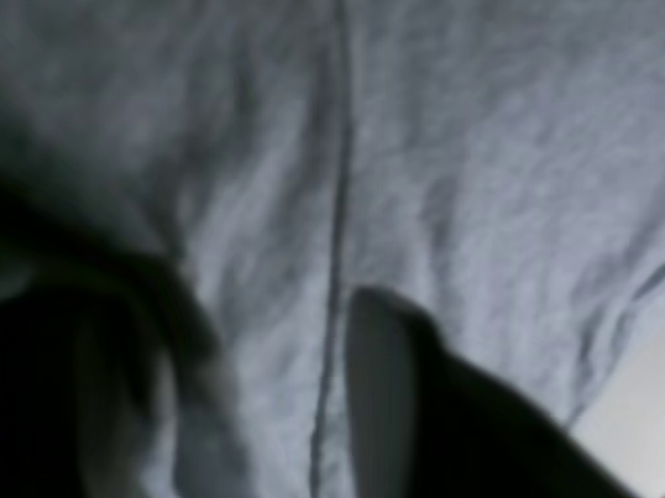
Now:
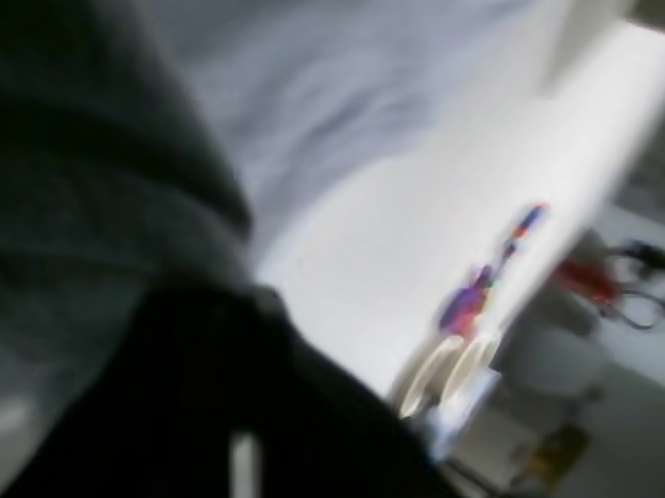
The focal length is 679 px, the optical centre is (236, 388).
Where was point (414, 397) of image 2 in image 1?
out of view
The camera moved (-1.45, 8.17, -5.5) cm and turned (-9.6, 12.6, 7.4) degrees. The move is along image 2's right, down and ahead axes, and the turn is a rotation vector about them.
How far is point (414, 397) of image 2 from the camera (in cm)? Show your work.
In image 1: out of view, so can't triangulate
Depth by eye: about 82.2 cm
